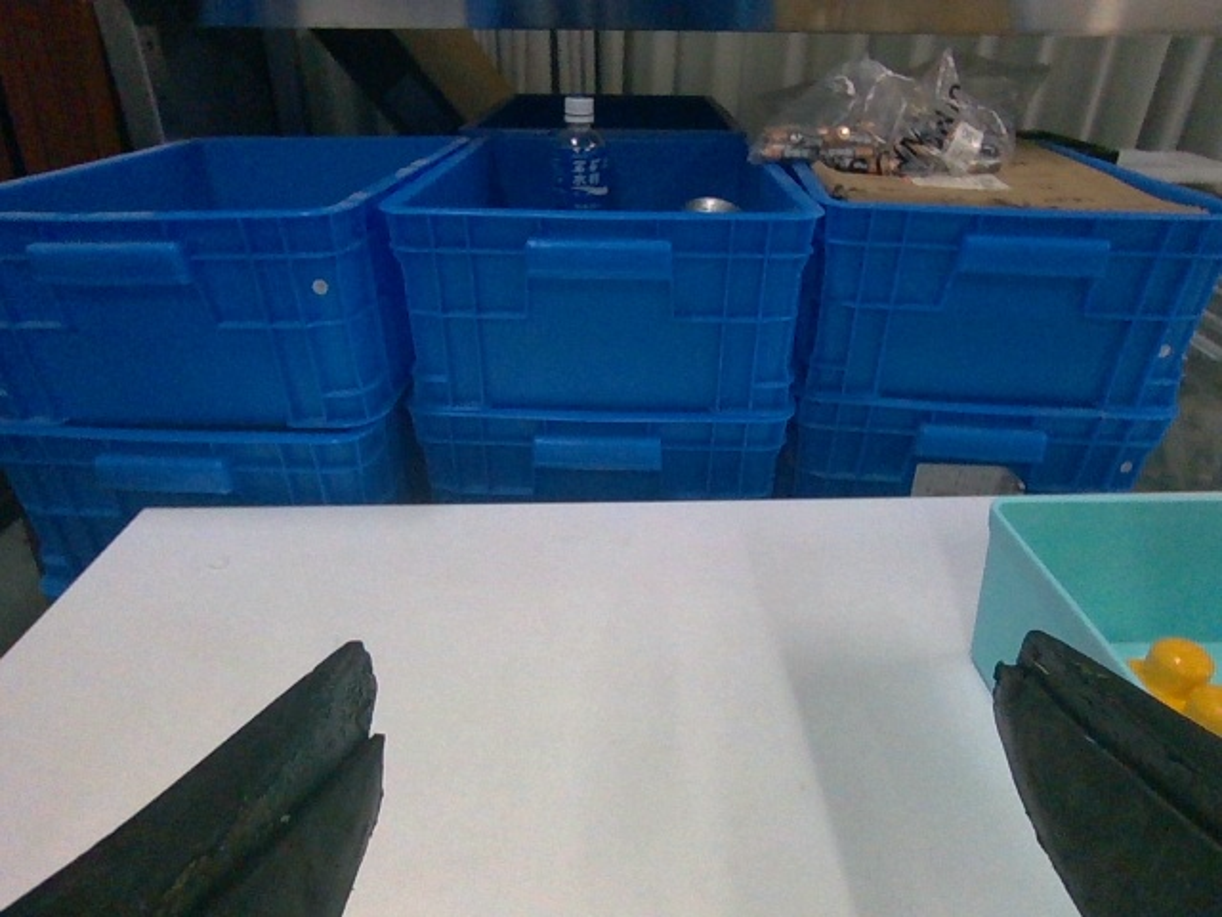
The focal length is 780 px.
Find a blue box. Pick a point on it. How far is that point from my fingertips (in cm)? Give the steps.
Where the fingertips would meet: pixel (696, 652), depth: about 10.0 cm
Blue box: pixel (646, 304), depth: about 57.1 cm
Forward = object depth - fingertip depth = 57.1 - 10.0 = 47.1 cm
Right of the fingertips: about 0.4 cm
Down from the fingertips: about -15.1 cm
Total distance = sqrt(forward^2 + right^2 + down^2) = sqrt(47.1^2 + 0.4^2 + (-15.1)^2) = 49.5 cm
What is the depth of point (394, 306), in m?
0.60
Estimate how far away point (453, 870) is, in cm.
33.6
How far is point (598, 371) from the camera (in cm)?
60.0
